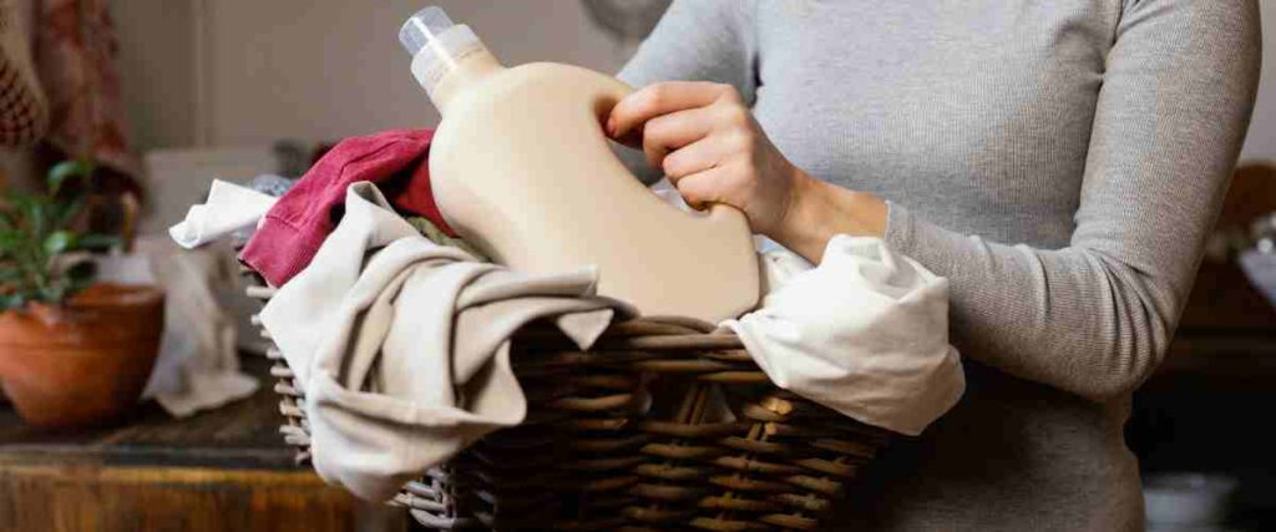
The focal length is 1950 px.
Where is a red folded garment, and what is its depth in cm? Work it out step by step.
Pixel: (329, 197)
Endpoints: (241, 261), (431, 136)
Size in pixels = sqrt((431 - 241)^2 + (261 - 136)^2) = 227 px
True size: about 15.0 cm
Depth = focal length * true size / size in pixels = 1950 * 15.0 / 227 = 128.9 cm
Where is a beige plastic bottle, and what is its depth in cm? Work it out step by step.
Pixel: (566, 182)
Endpoints: (400, 38), (739, 313)
Size in pixels = sqrt((739 - 400)^2 + (313 - 38)^2) = 437 px
True size: about 27.1 cm
Depth = focal length * true size / size in pixels = 1950 * 27.1 / 437 = 120.9 cm
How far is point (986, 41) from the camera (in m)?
1.471
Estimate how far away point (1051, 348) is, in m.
1.292
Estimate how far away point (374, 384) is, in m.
1.059
